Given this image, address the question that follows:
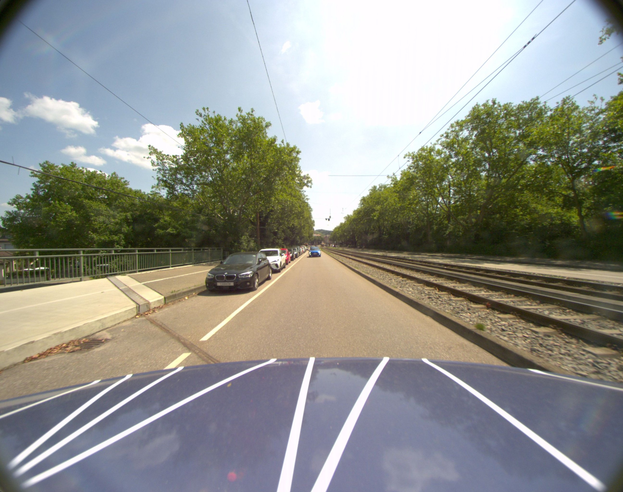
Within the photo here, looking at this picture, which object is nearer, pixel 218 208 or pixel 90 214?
pixel 218 208

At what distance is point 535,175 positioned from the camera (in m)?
18.2

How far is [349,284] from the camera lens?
9453 mm

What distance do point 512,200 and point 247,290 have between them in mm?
32496

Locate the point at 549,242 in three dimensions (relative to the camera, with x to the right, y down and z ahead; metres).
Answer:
(21.19, -0.49, 19.55)

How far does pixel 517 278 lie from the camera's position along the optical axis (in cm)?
895

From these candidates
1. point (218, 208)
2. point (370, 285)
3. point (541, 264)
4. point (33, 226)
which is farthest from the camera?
point (33, 226)

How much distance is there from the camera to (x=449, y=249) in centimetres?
3452

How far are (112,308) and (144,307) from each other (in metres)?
0.73

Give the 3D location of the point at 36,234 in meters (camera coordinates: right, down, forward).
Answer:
(-42.38, -2.15, 33.61)

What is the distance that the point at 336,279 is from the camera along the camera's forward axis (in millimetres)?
10970

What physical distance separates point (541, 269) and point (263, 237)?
33784mm

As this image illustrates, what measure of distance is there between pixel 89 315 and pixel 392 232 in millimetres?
60161

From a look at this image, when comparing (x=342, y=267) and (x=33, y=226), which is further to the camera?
(x=33, y=226)

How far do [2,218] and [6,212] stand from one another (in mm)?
1335

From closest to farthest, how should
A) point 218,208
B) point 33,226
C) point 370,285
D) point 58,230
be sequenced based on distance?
point 370,285, point 218,208, point 58,230, point 33,226

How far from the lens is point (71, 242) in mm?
33980

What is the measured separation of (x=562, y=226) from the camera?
19.8 m

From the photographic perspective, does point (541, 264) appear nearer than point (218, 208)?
Yes

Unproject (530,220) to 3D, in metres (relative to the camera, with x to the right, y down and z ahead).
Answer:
(23.13, -2.92, 23.21)

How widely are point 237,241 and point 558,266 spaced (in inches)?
1108

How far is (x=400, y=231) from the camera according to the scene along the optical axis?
53.7m

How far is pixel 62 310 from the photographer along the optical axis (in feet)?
17.2
